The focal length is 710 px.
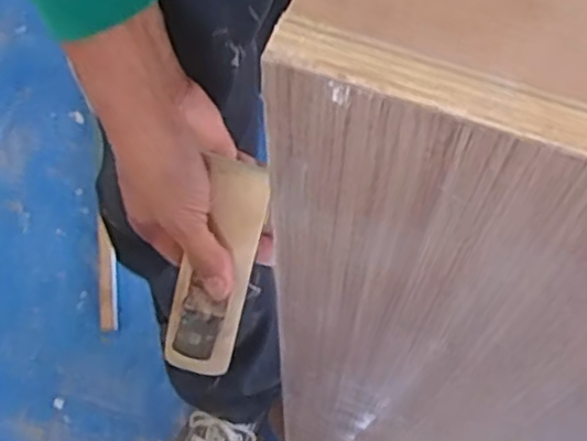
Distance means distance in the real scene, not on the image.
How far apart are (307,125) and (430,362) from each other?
183mm

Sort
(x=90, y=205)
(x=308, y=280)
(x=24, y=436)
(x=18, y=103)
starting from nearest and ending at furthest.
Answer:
(x=308, y=280), (x=24, y=436), (x=90, y=205), (x=18, y=103)

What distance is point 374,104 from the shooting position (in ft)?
0.698

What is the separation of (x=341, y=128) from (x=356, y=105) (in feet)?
0.051

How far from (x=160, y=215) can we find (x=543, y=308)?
0.259 m

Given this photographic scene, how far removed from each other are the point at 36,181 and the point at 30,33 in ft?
1.141

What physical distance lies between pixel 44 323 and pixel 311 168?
919 mm

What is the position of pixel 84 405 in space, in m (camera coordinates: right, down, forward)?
(-0.292, 0.258, 1.013)

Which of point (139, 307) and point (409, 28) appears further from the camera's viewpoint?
point (139, 307)

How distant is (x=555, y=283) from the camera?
0.855 ft

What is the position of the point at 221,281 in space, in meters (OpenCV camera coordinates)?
(-0.049, 0.042, 0.492)

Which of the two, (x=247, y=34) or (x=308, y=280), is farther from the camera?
(x=247, y=34)

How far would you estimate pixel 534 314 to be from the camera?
0.284 m

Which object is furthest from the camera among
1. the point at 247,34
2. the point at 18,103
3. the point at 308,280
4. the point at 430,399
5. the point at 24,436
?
the point at 18,103

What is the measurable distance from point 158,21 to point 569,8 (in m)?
0.272

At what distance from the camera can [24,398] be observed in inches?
40.17

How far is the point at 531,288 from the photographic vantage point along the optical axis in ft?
0.882

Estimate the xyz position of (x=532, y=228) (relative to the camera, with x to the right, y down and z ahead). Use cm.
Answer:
(8.0, 0.3, 23.7)

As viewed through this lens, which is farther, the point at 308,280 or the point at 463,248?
the point at 308,280

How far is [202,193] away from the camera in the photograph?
465mm

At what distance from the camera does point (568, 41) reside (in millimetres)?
220

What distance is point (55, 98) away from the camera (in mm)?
1307

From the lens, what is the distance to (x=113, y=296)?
1086 millimetres
